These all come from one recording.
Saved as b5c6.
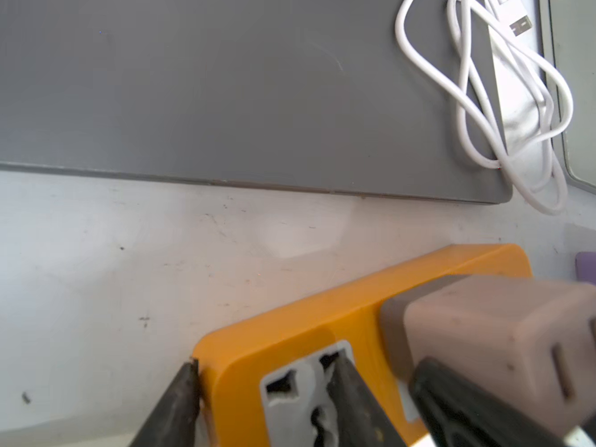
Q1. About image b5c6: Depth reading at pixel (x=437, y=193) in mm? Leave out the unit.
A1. 162

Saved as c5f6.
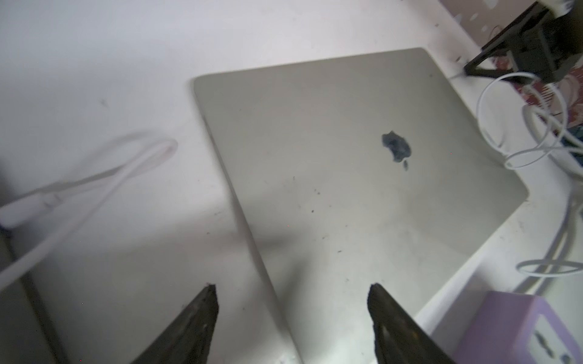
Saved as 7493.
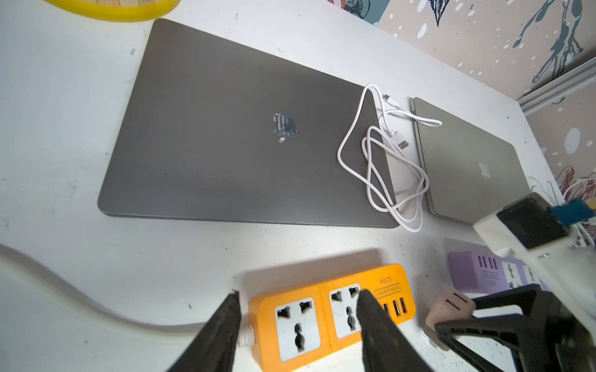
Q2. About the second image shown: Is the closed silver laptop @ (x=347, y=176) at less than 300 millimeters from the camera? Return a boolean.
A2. True

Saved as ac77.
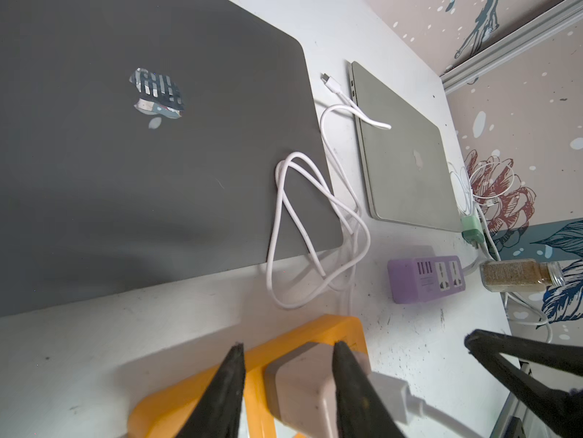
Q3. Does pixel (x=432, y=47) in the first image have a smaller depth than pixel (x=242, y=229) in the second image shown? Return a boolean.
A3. False

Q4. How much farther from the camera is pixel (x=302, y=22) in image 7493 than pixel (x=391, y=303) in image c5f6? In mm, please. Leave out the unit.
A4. 269

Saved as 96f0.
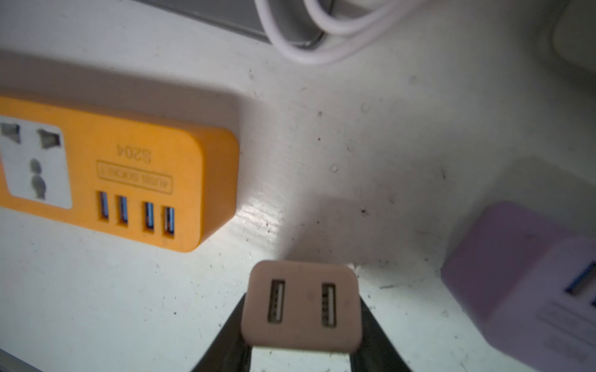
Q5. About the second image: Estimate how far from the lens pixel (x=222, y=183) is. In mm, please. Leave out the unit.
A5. 142

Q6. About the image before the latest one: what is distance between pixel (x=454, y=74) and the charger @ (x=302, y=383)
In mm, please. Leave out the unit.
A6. 873

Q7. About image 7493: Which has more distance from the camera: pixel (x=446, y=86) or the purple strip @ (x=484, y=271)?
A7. pixel (x=446, y=86)

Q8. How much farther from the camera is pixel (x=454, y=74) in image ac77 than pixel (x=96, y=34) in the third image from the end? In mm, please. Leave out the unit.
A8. 492

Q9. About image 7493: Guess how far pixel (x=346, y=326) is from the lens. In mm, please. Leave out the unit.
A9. 175

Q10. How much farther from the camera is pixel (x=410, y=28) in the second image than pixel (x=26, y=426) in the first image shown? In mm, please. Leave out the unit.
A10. 225

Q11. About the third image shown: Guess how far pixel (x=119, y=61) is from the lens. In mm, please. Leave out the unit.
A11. 209

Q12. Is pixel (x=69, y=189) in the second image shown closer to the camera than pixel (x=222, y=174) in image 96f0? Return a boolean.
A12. False

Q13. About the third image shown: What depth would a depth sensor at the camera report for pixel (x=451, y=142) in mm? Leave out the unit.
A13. 376

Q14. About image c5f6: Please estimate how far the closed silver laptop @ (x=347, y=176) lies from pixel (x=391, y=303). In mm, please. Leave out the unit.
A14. 95

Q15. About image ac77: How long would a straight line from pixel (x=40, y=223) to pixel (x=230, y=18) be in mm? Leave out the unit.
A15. 198

